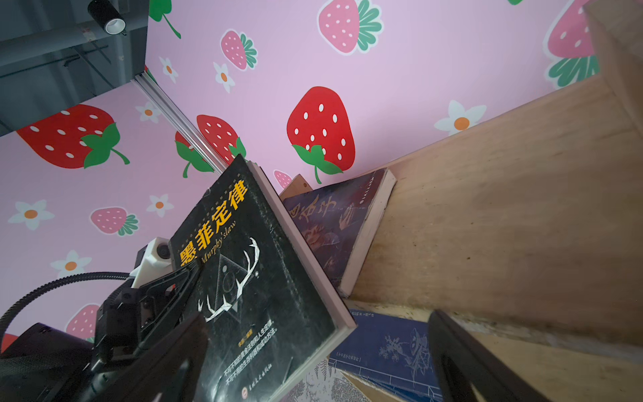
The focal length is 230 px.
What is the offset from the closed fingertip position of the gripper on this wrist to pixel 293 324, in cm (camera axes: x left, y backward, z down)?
(1.6, -4.7, 2.4)

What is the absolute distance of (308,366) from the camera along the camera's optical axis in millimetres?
129

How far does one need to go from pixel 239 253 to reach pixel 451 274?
0.17m

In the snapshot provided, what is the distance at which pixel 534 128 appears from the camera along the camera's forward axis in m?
0.18

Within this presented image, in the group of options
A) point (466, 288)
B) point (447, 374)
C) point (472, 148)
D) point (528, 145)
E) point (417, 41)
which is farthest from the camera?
point (417, 41)

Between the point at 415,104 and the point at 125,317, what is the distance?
43.4 cm

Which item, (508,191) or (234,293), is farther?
(234,293)

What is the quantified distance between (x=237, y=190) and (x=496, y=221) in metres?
0.22

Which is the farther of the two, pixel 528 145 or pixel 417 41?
pixel 417 41

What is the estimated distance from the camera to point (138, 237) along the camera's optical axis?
59.9 cm

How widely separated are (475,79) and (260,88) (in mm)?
383

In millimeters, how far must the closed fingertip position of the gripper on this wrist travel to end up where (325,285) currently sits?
46

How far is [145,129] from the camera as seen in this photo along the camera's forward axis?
0.65 metres

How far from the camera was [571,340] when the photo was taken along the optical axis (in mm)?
88

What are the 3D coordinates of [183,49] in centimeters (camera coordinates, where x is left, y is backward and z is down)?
(31.6, -52.7, -32.3)

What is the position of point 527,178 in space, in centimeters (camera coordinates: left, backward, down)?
(-14.0, -14.9, -1.2)

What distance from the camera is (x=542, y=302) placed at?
0.328 feet

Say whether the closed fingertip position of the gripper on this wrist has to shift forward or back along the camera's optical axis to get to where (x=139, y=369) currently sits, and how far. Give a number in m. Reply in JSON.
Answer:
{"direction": "back", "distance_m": 0.030}

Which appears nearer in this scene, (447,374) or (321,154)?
(447,374)

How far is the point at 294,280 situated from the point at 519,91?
0.33 m

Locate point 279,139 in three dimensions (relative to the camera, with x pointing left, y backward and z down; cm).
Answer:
(9.4, -54.6, -13.1)

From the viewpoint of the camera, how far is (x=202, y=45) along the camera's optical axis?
490 millimetres

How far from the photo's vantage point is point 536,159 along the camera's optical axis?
15.5cm

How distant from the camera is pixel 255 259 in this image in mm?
192

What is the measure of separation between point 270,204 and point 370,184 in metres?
0.12

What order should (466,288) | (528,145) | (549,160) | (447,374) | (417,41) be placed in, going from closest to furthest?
(447,374), (466,288), (549,160), (528,145), (417,41)

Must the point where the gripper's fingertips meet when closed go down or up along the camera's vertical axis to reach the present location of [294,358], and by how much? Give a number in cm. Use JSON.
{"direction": "down", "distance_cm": 3.8}
